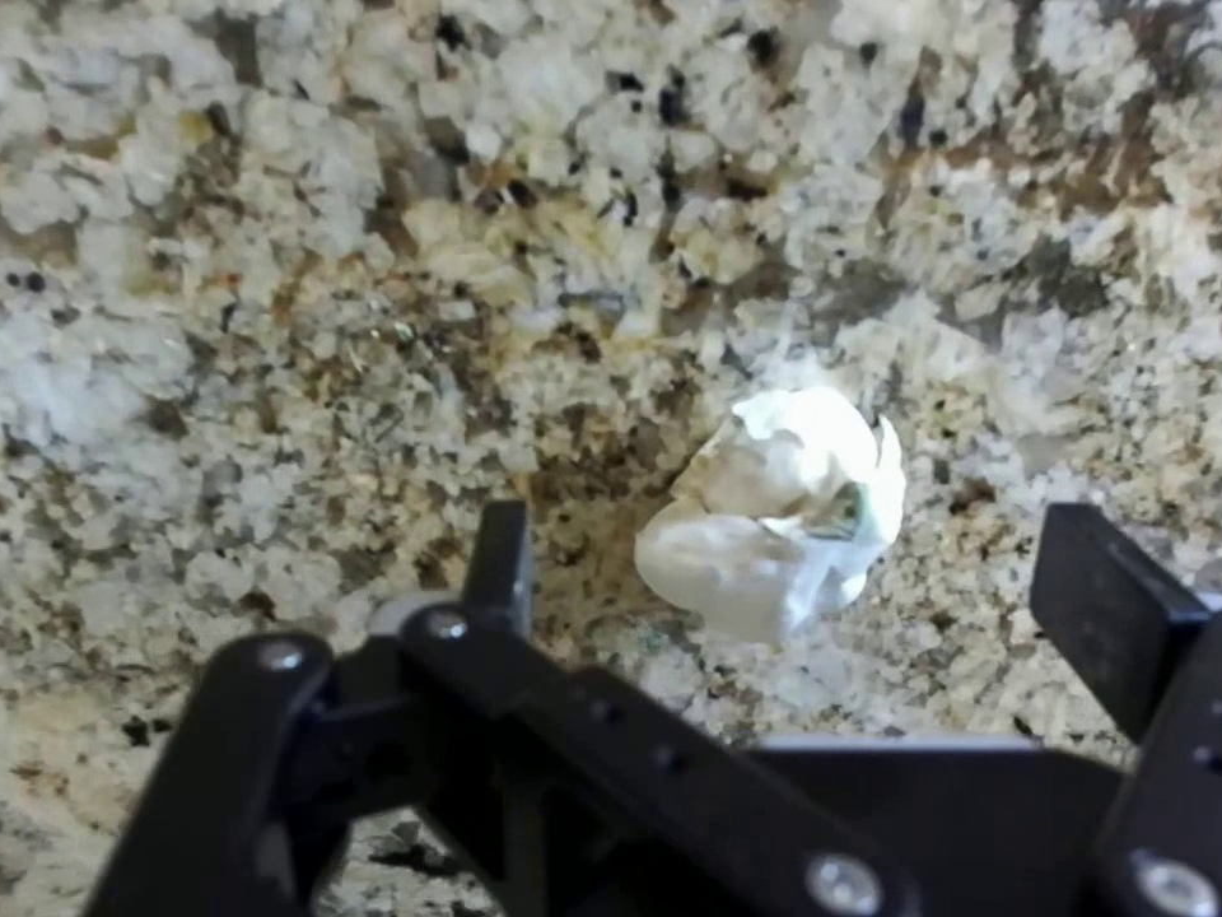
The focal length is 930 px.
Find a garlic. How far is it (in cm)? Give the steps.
Location: (774, 530)
Edges: (706, 622), (857, 411)
Size in the image = √((857 - 706)² + (622 - 411)²) = 259 px
Physical size ≈ 5.1 cm
Depth = focal length · physical size / size in the image = 930 · 5.1 / 259 = 18.3 cm
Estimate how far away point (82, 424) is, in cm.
19.6
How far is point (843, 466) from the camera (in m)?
0.17
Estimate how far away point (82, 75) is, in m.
0.17
